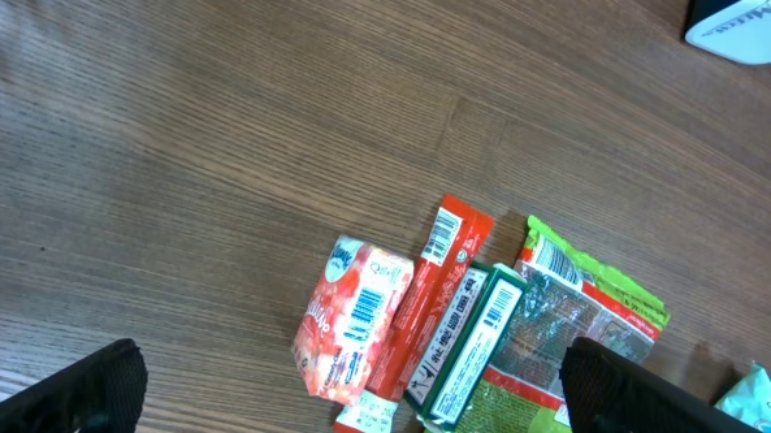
Prompt: How far laterally do the gripper fingers have to travel to be aligned with the red stick packet near (463, 225)? Use cm. No need to be exact.
Response: right 7 cm

Prompt: How far does the hand have to reach forward to get level with the red stick packet near (463, 225)? Use cm. No need to be exact.
Response: 15 cm

